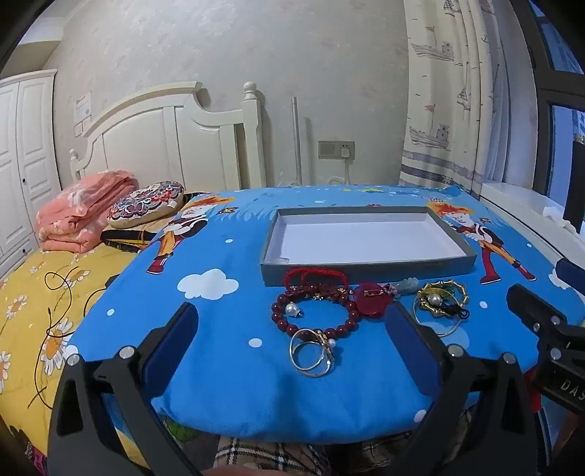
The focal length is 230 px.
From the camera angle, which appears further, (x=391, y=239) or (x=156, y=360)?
(x=391, y=239)

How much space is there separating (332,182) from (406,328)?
1.066 meters

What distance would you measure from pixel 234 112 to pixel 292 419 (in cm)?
109.3

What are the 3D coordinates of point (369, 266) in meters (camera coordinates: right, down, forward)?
(0.087, 0.028, 0.244)

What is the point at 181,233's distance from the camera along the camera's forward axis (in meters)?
0.416

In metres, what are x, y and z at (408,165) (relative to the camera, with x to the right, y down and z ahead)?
(0.457, -0.296, 0.764)

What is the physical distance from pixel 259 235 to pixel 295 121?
28.62 inches

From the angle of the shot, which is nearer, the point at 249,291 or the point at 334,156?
the point at 249,291

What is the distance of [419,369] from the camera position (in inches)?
2.60

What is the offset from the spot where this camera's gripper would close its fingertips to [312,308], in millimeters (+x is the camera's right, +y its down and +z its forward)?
(23, 37, 103)

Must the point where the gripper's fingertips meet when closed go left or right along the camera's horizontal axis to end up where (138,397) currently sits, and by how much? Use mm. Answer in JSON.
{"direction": "left", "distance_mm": 46}

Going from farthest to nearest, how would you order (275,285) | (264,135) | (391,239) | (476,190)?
(264,135), (476,190), (391,239), (275,285)

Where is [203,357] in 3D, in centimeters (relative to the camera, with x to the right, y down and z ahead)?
(-8.3, 10.9, 18.0)

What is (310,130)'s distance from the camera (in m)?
0.976

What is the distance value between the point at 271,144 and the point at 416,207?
2.714 ft

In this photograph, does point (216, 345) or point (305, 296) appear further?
point (305, 296)

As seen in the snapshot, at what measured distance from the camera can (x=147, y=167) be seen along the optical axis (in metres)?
1.061

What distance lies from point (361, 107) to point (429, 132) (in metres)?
0.388

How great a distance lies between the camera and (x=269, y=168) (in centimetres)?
107.7

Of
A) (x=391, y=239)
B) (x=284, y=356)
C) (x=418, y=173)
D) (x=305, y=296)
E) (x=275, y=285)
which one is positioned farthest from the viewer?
(x=418, y=173)

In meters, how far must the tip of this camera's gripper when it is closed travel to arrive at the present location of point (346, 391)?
0.096

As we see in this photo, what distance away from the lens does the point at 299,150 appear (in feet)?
3.117

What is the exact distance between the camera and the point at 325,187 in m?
0.607

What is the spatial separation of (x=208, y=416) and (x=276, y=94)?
112.9 cm

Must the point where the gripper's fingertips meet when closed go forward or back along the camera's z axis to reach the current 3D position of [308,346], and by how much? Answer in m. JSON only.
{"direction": "forward", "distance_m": 0.060}

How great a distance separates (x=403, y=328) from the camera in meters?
0.087

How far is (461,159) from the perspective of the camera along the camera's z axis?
55.3 centimetres
